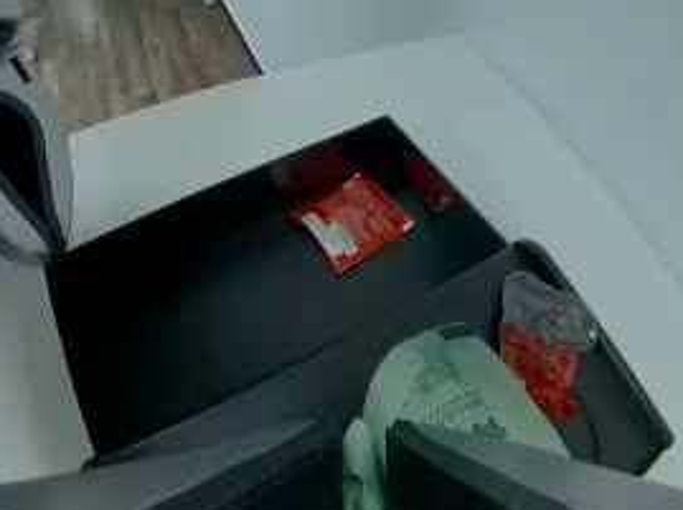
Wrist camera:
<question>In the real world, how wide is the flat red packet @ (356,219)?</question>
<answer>Roughly 6.5 centimetres.</answer>
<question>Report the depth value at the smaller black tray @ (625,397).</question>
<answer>Roughly 16.9 centimetres.</answer>
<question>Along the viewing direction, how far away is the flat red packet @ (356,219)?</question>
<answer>Roughly 27.4 centimetres.</answer>
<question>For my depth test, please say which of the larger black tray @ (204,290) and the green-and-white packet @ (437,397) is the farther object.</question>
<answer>The larger black tray.</answer>
